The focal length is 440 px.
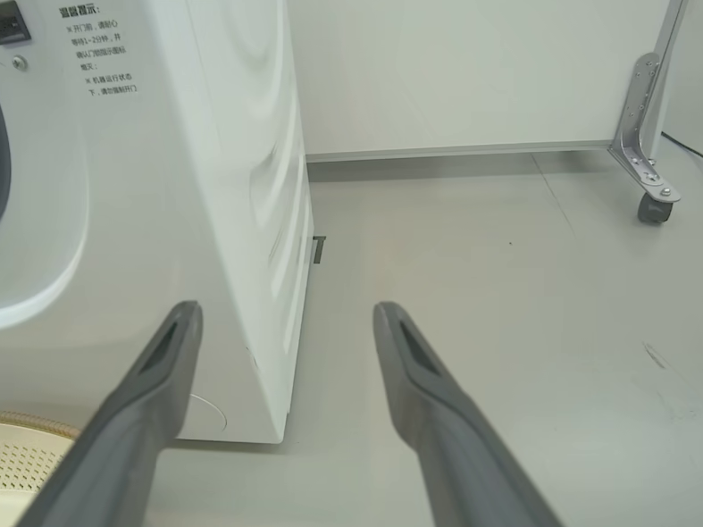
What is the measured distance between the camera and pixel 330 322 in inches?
26.24

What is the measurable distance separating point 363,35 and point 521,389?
614 millimetres

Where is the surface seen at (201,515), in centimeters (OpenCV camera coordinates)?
(-16.4, 27.8, 43.4)

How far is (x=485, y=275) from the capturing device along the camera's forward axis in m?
0.74

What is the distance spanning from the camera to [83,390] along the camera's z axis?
0.41 meters

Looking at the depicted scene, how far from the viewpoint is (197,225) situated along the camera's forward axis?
0.924 feet

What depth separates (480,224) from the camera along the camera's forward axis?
84.8 centimetres

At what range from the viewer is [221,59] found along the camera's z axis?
0.31 m

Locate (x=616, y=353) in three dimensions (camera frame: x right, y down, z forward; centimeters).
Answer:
(33.1, 11.5, 61.0)

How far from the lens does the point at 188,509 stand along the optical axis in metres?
0.44

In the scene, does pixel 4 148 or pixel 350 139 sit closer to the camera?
pixel 4 148

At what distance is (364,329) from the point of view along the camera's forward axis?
0.65 m

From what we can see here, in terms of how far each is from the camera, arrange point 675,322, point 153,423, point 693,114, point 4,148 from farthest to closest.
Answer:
1. point 693,114
2. point 675,322
3. point 4,148
4. point 153,423

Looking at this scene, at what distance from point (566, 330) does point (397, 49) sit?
52.9cm

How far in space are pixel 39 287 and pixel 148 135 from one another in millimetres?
197

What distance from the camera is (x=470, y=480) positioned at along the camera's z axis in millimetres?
66

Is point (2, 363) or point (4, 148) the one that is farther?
point (2, 363)

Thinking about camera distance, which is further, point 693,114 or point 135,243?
point 693,114

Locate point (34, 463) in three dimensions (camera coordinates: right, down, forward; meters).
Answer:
(-0.342, 0.215, 0.398)

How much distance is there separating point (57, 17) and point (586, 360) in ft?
2.10

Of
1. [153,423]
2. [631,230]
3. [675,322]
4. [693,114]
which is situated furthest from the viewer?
[693,114]

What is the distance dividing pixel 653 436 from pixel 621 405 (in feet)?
0.14

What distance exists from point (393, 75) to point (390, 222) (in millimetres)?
257
